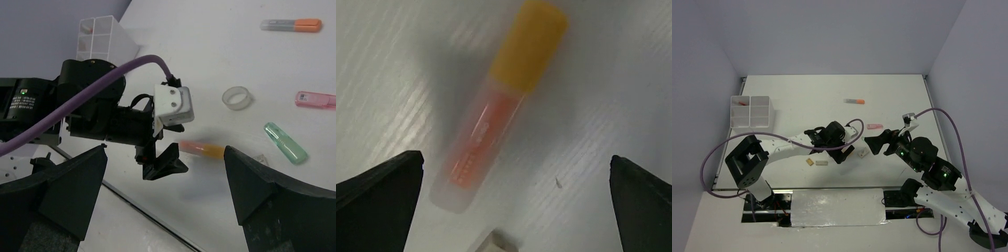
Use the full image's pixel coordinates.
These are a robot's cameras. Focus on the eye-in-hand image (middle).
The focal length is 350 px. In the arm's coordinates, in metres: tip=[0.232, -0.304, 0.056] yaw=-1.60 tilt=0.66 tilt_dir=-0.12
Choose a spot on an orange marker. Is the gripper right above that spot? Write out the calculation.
Orange marker: pixel (502, 105)
Where the gripper would land: (512, 136)
Gap right in the picture ≈ -0.005 m
Gap up in the picture ≈ 0.020 m
Picture right, in the arm's axes = (cos(yaw), sin(yaw)) = (cos(-1.60), sin(-1.60)) = (-0.029, -1.000)
Picture up, in the arm's axes = (-sin(yaw), cos(yaw)) = (1.000, -0.029)
Move = gap right × picture right + gap up × picture up = -0.005 × (-0.029, -1.000) + 0.020 × (1.000, -0.029) = (0.020, 0.004) m
New position = tip + move = (0.232, -0.304) + (0.020, 0.004) = (0.252, -0.300) m
Length of the move = √(0.020² + 0.004²) = 0.02040 m
Lined up (within 0.02 m)? 0.02040 ≥ 0.02, so no
